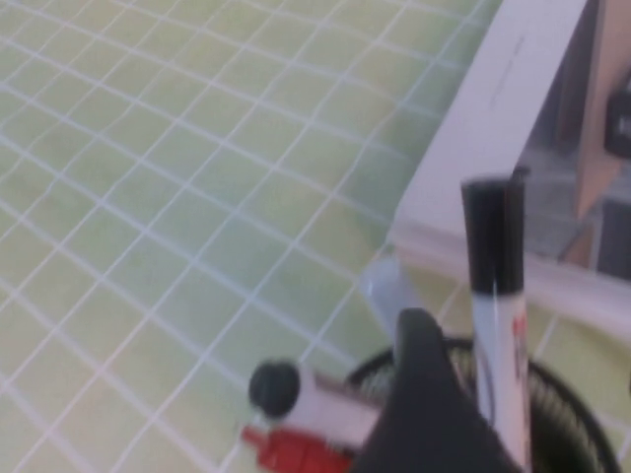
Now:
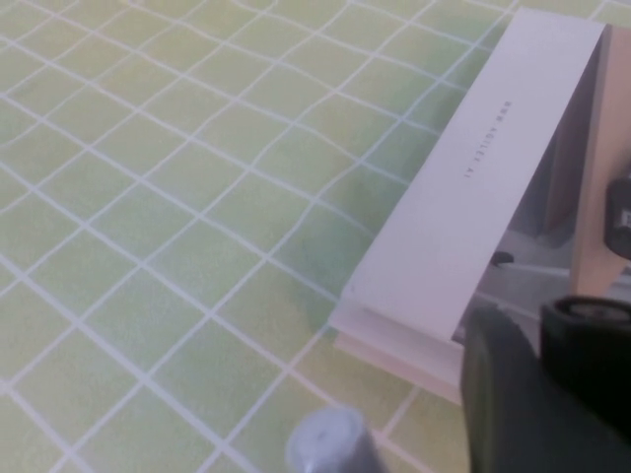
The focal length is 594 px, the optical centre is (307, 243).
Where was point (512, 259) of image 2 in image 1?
[529, 171]
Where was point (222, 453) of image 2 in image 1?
[316, 345]
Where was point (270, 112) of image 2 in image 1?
[321, 70]
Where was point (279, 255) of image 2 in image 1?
[342, 192]
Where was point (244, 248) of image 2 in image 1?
[313, 189]
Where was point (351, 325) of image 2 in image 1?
[403, 239]
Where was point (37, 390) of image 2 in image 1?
[175, 312]
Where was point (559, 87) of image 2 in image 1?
[566, 17]
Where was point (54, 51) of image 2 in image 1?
[133, 40]
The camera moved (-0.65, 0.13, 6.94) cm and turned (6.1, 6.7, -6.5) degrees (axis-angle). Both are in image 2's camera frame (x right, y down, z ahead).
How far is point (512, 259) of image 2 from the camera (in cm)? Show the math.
In image 1: (529, 171)
Lens distortion: small
Without the rotation = (529, 171) rotated by (-6.1, -6.7, 6.5) degrees = (455, 257)
Disparity in x = 455 - 512 = -57 px
Pixels from centre = 455 - 307 = 148 px
Depth = (focal length · move right - pixels from centre · move ahead) / disparity = (594 · (-0.65) - 148 · 6.94) / (-57) = (-386.1 - 1027.12) / (-57) = -1413.22 / (-57) = 24.8 cm
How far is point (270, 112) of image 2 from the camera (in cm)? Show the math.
In image 1: (321, 70)
Lens distortion: small
Without the rotation = (321, 70) rotated by (-6.1, -6.7, 6.5) degrees = (268, 135)
Disparity in y = 135 - 112 = 23 px
Pixels from centre = 135 - 243 = -108 px
Depth = (focal length · move down - pixels from centre · move ahead) / disparity = (594 · 0.13 - (-108) · 6.94) / 23 = (77.22 - (-749.52)) / 23 = 826.74 / 23 = 35.9 cm
